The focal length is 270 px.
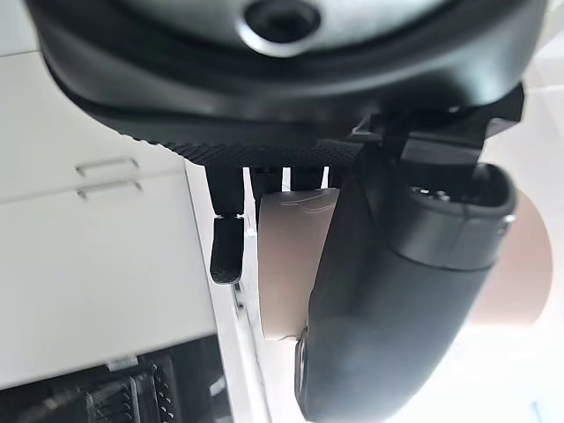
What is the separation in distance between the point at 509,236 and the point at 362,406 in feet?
0.28

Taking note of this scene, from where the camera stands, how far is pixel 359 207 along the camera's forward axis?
0.198 ft

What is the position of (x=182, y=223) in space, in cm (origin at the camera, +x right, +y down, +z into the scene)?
(-26.5, 0.2, 63.3)

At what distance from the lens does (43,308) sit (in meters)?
0.56

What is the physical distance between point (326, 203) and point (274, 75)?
72 millimetres

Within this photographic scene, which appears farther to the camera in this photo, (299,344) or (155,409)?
(155,409)

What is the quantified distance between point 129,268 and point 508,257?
0.67 m

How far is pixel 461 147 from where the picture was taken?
0.05 meters

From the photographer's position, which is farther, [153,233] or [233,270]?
[153,233]

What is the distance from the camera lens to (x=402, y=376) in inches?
2.85

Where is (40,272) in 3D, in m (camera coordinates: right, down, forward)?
(-0.547, 0.108, 0.571)

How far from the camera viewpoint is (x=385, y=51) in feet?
0.14

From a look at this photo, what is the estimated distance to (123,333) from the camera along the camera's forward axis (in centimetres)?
56.6

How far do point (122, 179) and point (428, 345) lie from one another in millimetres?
737

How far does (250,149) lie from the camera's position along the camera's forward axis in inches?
3.57

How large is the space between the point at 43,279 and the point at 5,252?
0.346 feet

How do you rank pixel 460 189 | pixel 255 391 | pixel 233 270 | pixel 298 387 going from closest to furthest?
pixel 460 189 < pixel 298 387 < pixel 233 270 < pixel 255 391

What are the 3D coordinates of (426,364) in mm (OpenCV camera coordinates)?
(34, 37, 69)

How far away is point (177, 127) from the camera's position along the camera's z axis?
0.198ft

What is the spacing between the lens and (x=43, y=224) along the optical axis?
1.945ft

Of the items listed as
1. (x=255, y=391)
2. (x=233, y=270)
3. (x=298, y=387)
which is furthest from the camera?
(x=255, y=391)

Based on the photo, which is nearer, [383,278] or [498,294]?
[383,278]
